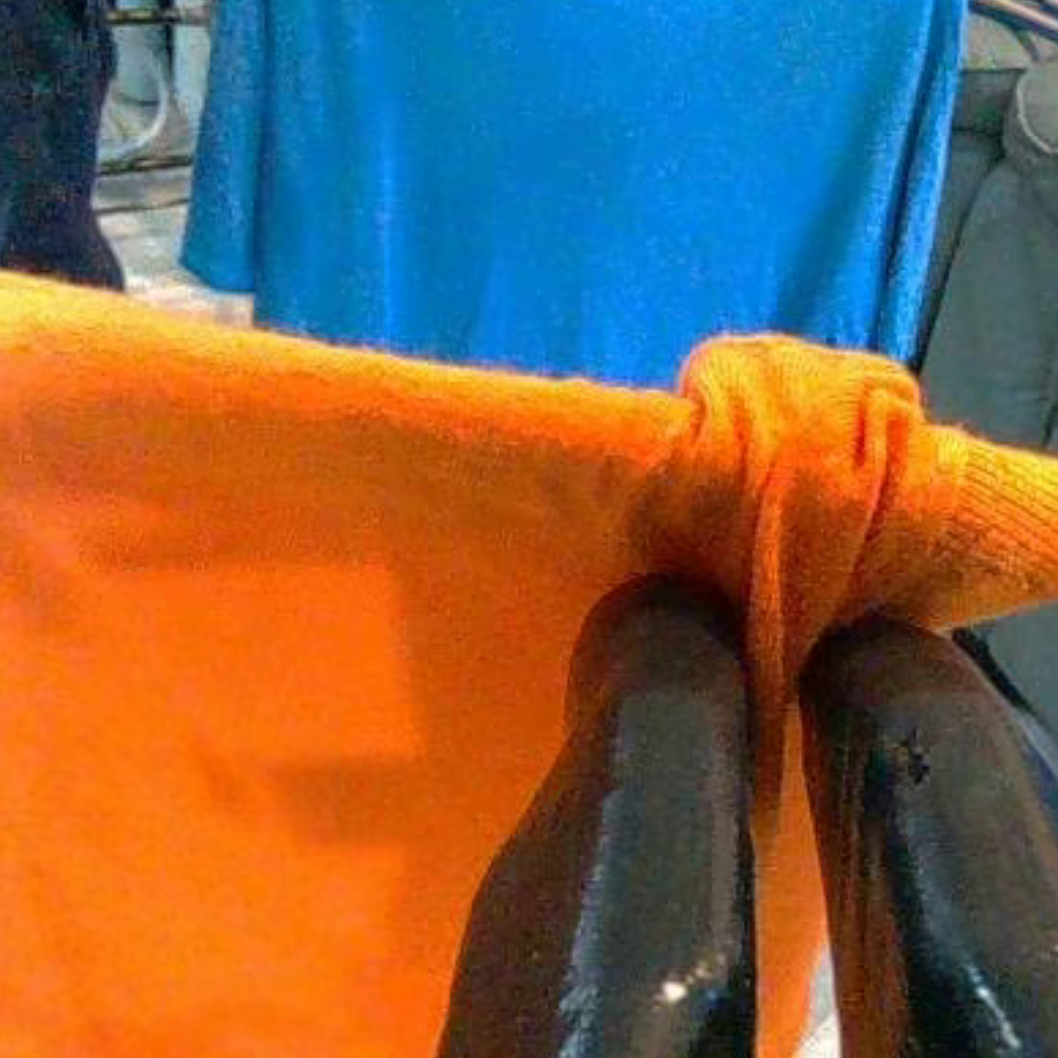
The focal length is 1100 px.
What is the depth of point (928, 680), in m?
0.07
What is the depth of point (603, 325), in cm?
72.6
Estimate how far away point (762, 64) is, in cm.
65.1
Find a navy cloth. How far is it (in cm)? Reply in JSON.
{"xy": [516, 143], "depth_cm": 66.9}
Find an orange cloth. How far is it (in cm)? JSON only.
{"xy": [203, 612], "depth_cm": 11.1}
